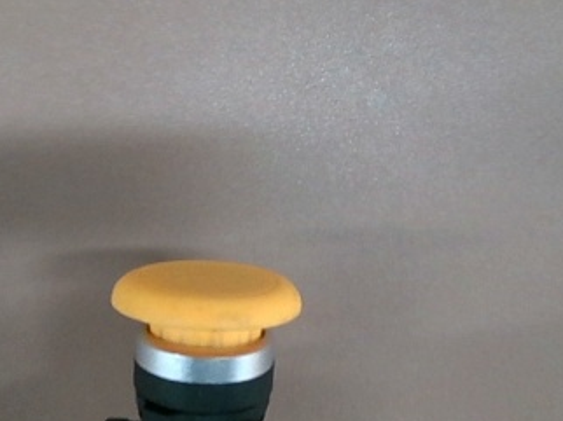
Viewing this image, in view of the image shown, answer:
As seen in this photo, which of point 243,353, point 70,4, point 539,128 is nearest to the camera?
point 243,353

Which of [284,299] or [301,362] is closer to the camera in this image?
[284,299]

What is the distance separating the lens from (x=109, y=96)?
0.589 feet

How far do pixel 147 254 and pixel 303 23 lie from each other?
7.6cm

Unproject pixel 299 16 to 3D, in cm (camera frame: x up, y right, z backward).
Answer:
(5.2, 0.5, -18.4)

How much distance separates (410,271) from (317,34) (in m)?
0.07

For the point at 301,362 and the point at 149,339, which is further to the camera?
the point at 301,362

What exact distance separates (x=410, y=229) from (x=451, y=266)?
0.055 feet

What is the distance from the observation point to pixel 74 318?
0.18 meters

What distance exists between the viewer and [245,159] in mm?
186

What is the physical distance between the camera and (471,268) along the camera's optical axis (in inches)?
7.85

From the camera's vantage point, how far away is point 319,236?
0.19 m

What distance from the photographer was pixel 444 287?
7.82 inches

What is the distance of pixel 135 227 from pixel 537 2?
0.13 metres

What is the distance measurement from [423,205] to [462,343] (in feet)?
0.14

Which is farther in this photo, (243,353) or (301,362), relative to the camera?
(301,362)

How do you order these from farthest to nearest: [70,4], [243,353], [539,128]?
[539,128], [70,4], [243,353]

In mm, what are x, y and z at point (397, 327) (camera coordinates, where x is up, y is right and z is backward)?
(-34, 33, -198)

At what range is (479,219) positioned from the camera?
0.650ft

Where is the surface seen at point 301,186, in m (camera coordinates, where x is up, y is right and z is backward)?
(0.007, 0.005, -0.189)

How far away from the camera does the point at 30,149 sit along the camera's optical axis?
178mm

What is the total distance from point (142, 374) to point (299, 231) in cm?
6.8

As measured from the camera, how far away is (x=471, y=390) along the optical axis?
20.4cm
